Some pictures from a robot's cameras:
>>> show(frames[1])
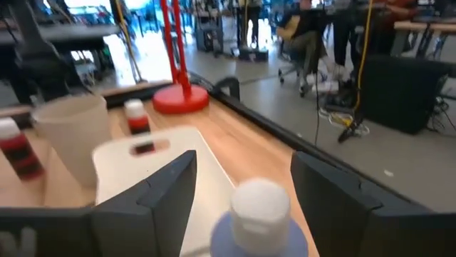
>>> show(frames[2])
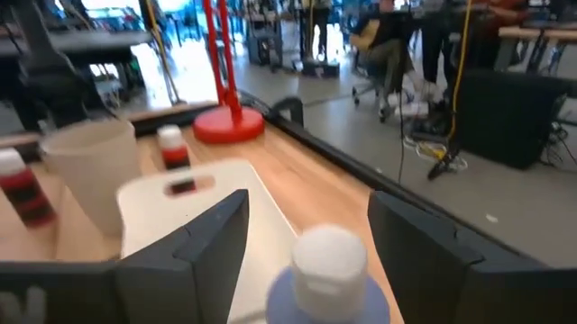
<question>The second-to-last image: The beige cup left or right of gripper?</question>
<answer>left</answer>
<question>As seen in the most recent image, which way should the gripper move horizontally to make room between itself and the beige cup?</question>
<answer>right</answer>
